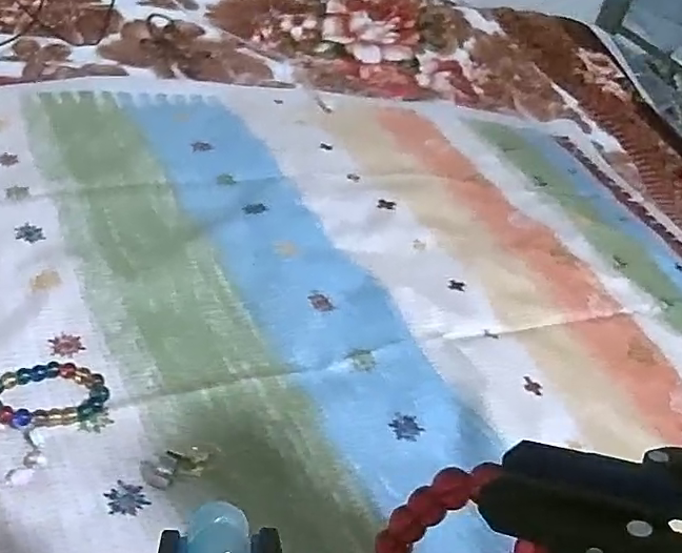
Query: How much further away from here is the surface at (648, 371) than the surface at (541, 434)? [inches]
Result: 5.2
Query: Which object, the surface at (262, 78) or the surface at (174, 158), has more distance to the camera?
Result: surface at (262, 78)
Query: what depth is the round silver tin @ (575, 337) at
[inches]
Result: Round silver tin not visible
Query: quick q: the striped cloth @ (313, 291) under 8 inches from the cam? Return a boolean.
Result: False
